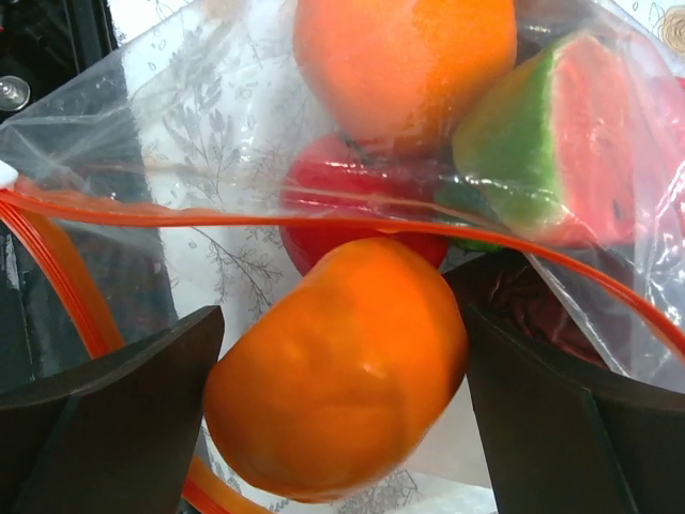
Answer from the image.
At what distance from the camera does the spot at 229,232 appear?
~225 mm

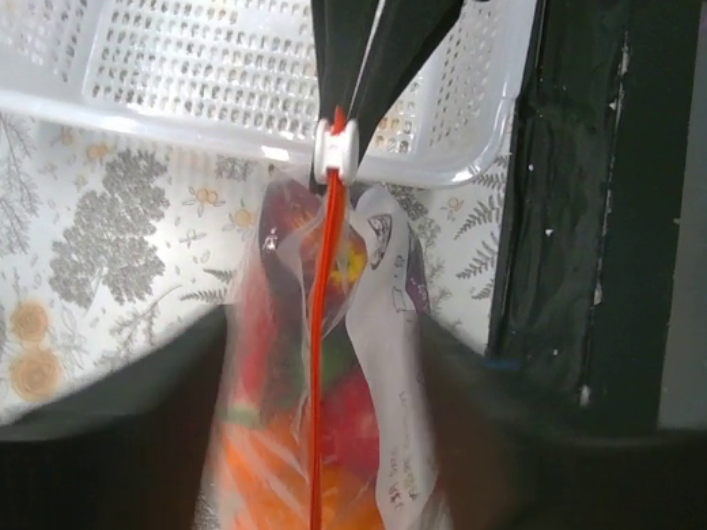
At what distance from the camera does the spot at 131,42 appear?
~417 mm

